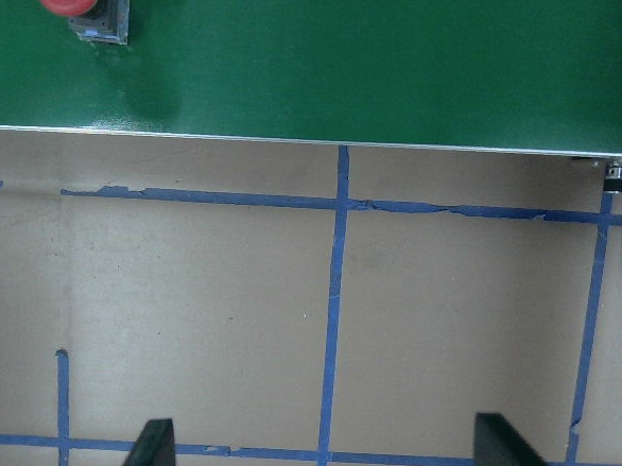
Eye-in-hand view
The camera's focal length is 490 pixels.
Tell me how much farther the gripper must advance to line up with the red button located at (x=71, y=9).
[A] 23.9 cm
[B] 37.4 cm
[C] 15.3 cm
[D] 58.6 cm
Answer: [C]
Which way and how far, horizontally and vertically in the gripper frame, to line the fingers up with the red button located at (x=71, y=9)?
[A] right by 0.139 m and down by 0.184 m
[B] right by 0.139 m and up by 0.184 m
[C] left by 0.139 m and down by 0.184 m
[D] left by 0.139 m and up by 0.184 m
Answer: [D]
